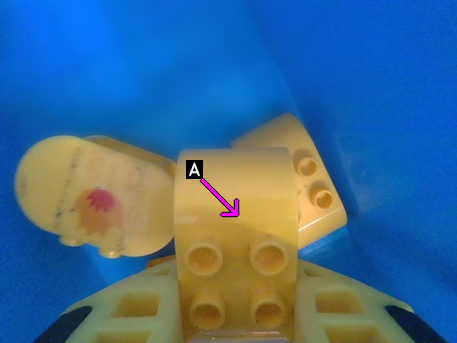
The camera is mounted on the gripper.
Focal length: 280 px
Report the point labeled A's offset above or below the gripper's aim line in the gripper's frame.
34 mm up.
